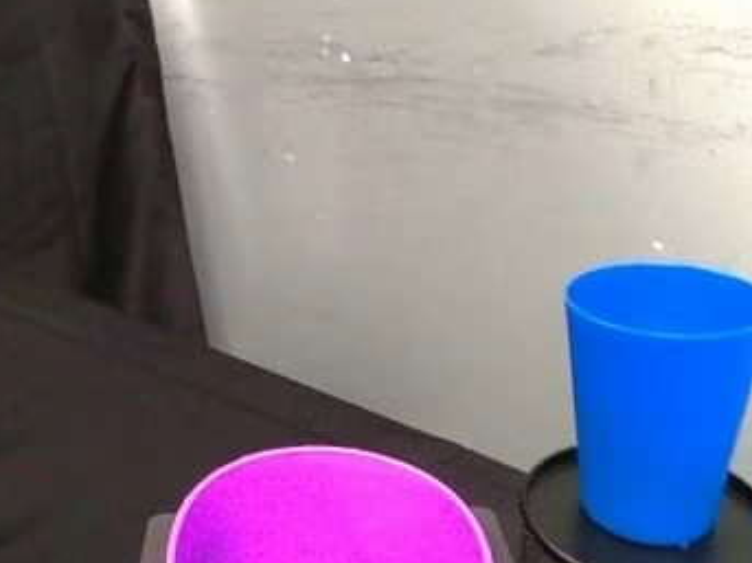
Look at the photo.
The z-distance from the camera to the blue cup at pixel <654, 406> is 10.4 inches.
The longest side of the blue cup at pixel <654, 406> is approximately 3.8 inches.
